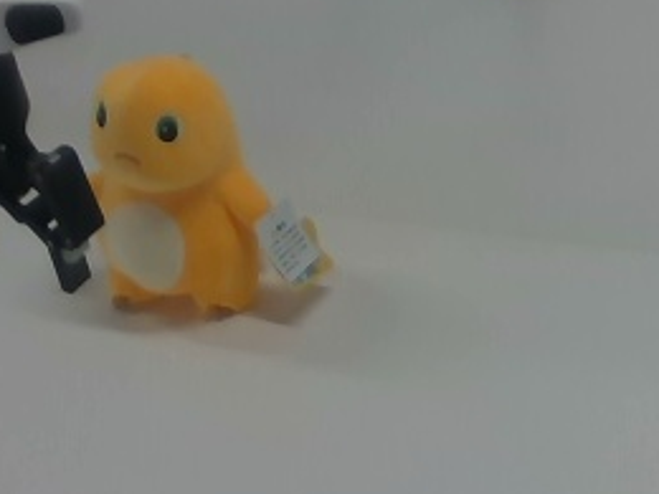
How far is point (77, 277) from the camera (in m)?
0.970
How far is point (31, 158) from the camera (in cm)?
92.4
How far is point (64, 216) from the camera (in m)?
0.924
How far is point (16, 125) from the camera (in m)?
0.921
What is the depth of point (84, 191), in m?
0.934
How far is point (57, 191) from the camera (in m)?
0.916
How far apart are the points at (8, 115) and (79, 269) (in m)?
0.113
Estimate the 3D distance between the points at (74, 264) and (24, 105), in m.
0.106
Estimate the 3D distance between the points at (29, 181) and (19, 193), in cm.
1.1
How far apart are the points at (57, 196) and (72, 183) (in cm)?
1.6
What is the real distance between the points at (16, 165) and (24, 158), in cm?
0.6
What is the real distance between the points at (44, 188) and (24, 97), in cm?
5.9
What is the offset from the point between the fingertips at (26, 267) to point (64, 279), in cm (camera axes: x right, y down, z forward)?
3.1, 0.9, -4.0
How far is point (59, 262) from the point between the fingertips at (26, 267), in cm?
5.6
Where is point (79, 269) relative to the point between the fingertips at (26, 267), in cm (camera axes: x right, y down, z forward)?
4.1, 0.2, -4.1
